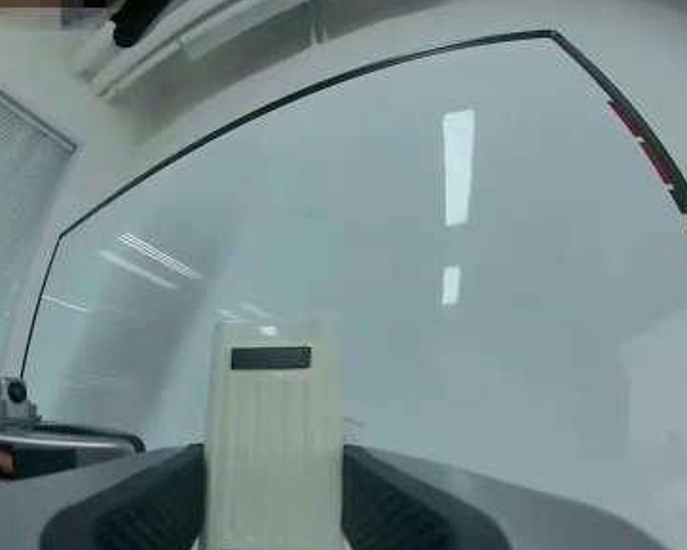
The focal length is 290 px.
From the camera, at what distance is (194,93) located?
132.7 centimetres

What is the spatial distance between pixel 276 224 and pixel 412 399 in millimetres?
233

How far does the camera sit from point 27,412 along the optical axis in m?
0.115

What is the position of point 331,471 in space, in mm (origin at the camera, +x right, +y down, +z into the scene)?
(-2, 76, 98)

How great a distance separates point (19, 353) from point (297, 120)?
1.223 metres

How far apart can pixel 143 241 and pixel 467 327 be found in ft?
1.565

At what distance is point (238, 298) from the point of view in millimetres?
301

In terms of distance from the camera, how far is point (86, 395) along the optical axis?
1.029ft

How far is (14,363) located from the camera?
572 mm

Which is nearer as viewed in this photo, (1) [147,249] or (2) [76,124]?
(1) [147,249]

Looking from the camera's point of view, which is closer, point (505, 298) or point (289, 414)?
point (289, 414)

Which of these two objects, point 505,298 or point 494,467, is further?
point 505,298

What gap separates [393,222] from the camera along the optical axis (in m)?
0.286

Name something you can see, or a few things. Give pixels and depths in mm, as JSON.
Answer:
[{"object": "eraser", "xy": [274, 459], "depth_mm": 94}, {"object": "whiteboard", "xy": [458, 262], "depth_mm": 254}]

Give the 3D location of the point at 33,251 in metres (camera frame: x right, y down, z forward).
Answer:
(-1.193, -0.136, 0.719)

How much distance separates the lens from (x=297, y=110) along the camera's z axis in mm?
407

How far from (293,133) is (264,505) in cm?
41.8

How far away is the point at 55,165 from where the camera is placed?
2.755 feet
